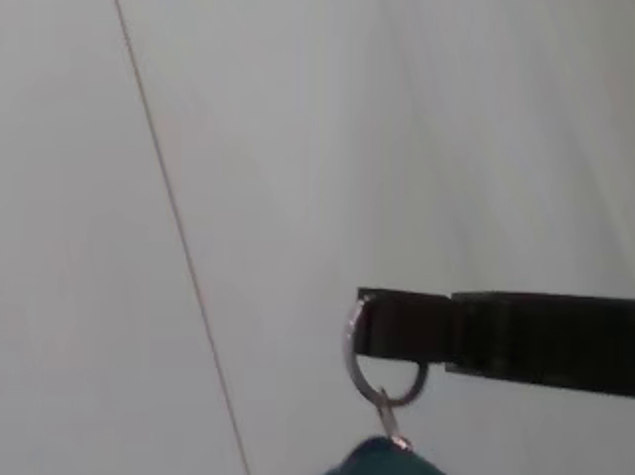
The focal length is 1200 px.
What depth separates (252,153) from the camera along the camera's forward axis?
83.5 cm

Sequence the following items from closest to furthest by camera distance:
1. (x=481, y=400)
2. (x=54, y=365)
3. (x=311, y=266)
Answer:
(x=54, y=365) < (x=311, y=266) < (x=481, y=400)

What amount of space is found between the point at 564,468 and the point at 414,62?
375 millimetres

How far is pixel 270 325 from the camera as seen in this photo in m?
0.787

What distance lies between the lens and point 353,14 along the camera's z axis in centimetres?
101.8

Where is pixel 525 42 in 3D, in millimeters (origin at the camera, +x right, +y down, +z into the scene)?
(222, -209, 1299)

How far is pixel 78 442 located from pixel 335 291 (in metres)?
0.278

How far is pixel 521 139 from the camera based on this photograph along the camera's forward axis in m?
1.201

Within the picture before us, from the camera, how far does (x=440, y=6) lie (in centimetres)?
115.9

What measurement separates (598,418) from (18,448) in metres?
0.671

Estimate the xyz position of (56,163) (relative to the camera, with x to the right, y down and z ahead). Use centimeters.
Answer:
(-14.9, -4.3, 68.3)

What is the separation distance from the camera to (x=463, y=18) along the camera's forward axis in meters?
1.192

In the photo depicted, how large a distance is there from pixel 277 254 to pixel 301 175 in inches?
3.15

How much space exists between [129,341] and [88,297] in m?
0.036

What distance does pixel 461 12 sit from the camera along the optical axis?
3.911 feet

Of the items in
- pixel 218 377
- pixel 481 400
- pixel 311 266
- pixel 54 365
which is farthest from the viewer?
pixel 481 400

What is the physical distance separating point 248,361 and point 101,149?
0.162m

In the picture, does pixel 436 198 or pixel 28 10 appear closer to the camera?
pixel 28 10

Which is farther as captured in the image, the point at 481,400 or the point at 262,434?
the point at 481,400

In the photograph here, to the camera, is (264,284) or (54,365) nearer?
(54,365)

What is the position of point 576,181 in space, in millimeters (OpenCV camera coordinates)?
(271, -59, 1278)

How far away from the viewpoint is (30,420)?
60.8cm

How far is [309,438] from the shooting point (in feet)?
2.568
